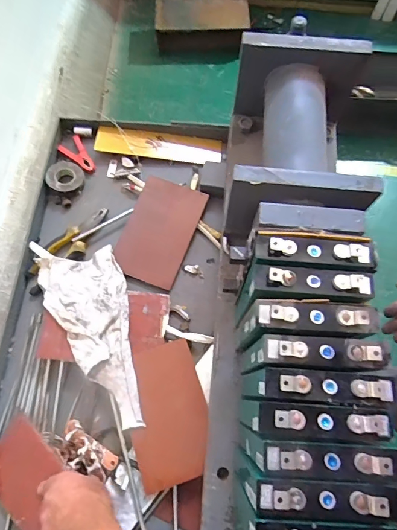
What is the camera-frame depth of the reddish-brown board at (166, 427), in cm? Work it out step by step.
Edge pixels: (169, 341), (169, 488)
True size across the view ~ 24.5 cm
Size in the image = 488 - 341 = 147 px
Focal length ~ 370 px
Depth = focal length * true size / size in the image = 370 * 24.5 / 147 = 61.7 cm
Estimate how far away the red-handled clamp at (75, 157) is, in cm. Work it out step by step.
Edge pixels: (72, 136), (95, 169)
True size across the view ~ 8.7 cm
Size in the image = sqrt((95 - 72)**2 + (169 - 136)**2) = 40 px
Depth = focal length * true size / size in the image = 370 * 8.7 / 40 = 80.5 cm
